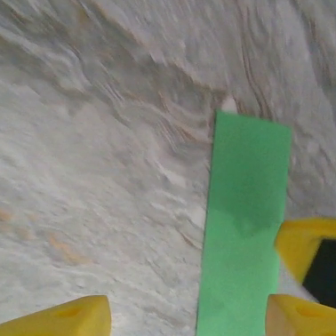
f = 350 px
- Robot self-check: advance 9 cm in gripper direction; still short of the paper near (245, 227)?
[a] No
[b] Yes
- [b] Yes
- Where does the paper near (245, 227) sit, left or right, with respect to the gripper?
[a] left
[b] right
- [b] right
